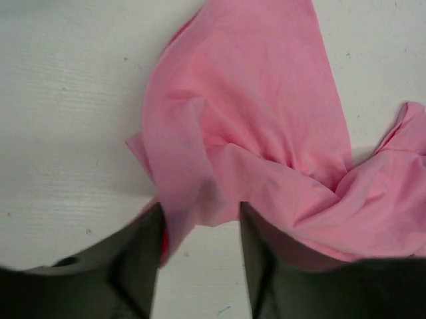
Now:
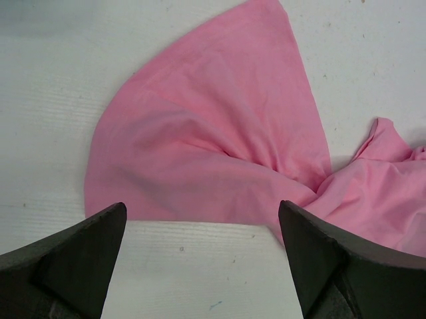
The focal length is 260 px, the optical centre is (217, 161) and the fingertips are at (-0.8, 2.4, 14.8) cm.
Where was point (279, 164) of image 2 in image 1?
[294, 159]
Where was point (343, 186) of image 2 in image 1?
[367, 182]
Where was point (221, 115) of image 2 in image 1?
[229, 105]
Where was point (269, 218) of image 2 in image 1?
[285, 222]
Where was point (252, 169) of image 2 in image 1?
[264, 168]
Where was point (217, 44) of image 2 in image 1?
[223, 20]
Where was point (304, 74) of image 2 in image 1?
[324, 54]
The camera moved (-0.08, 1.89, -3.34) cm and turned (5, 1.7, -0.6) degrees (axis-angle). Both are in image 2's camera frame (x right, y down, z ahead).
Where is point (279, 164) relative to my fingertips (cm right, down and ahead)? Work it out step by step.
In image 1: (294, 159)
Lens distortion: small
Without the rotation = (294, 159) rotated by (-5, -1.7, 0.6) degrees = (286, 182)
Disparity in y = 182 - 164 = 18 px
Pixels from centre = 182 - 161 = 21 px
Depth = (focal length * move down - pixels from centre * move ahead) / disparity = (260 * 1.89 - 21 * (-3.34)) / 18 = (491.4 - (-70.14)) / 18 = 561.54 / 18 = 31.2 cm
Right of the camera = (x - centre x) * depth / focal length = (279 - 217) * 31.2 / 260 = 7.4 cm
Down from the camera = (y - centre y) * depth / focal length = (164 - 161) * 31.2 / 260 = 0.4 cm
Offset = (right, down, depth) - fingertips = (7.4, 0.4, 31.2) - (-0.8, 2.4, 14.8) = (8.2, -2.0, 16.4) cm
Would the fingertips close on that exact spot? no
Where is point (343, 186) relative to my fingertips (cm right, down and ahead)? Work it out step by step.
In image 1: (367, 182)
Lens distortion: small
Without the rotation = (367, 182) rotated by (-5, -1.7, 0.6) degrees = (358, 206)
Disparity in y = 206 - 186 = 20 px
Pixels from centre = 206 - 161 = 45 px
Depth = (focal length * move down - pixels from centre * move ahead) / disparity = (260 * 1.89 - 45 * (-3.34)) / 20 = (491.4 - (-150.3)) / 20 = 641.7 / 20 = 32.1 cm
Right of the camera = (x - centre x) * depth / focal length = (343 - 217) * 32.1 / 260 = 15.6 cm
Down from the camera = (y - centre y) * depth / focal length = (186 - 161) * 32.1 / 260 = 3.1 cm
Offset = (right, down, depth) - fingertips = (15.6, 3.1, 32.1) - (-0.8, 2.4, 14.8) = (16.4, 0.7, 17.3) cm
Would the fingertips close on that exact spot? no
